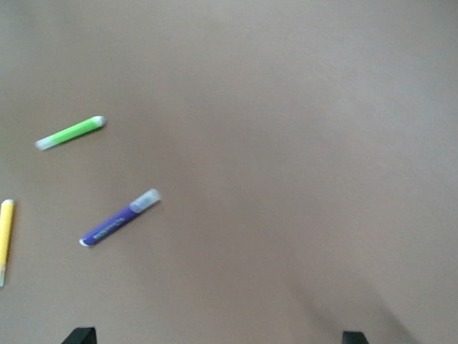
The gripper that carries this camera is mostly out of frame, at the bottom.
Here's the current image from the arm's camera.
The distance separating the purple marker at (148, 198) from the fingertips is 36 cm.
